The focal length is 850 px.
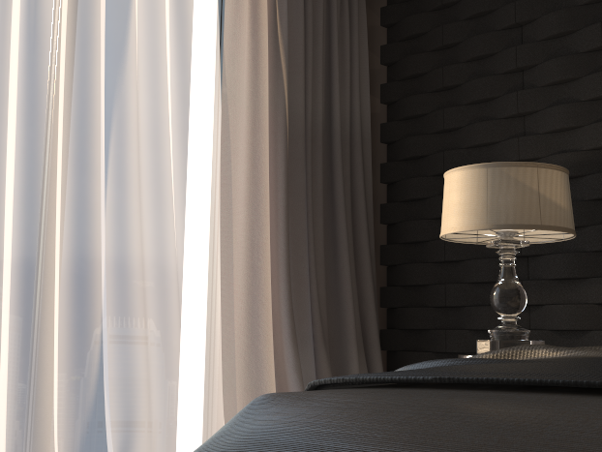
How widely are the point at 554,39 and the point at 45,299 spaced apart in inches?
88.2

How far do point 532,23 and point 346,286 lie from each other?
140 cm

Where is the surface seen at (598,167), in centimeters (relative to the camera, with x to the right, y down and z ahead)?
(116, -23, 327)

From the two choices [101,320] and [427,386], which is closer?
[427,386]

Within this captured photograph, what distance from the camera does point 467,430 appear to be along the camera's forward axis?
1.06 meters

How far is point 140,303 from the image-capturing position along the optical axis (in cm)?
311

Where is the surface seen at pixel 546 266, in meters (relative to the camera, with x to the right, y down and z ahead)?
(0.98, 0.16, 3.39)

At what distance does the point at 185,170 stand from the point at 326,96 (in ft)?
3.27

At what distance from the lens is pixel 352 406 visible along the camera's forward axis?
1278mm

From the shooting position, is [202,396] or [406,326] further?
[406,326]

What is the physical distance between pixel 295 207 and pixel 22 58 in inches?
53.2

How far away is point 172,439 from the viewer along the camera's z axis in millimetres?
3222

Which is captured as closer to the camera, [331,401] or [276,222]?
[331,401]

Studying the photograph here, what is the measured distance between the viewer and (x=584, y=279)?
3273mm

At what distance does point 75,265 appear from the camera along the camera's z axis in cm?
295

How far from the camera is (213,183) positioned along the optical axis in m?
3.47

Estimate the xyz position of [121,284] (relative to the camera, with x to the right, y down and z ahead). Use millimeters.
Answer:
(-645, 208, 3086)

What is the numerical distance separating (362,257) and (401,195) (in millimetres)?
349

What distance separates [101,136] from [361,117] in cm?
160

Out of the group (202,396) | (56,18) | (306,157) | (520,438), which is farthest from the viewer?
(306,157)

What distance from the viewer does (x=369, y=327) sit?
396 centimetres

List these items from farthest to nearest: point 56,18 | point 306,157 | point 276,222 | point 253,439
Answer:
point 306,157
point 276,222
point 56,18
point 253,439

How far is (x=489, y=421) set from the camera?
1.07 meters
